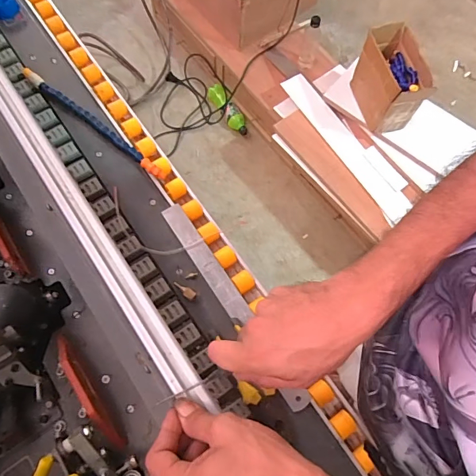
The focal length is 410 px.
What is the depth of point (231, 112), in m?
1.519
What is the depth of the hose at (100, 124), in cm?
63.9
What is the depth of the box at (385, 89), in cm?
118.1
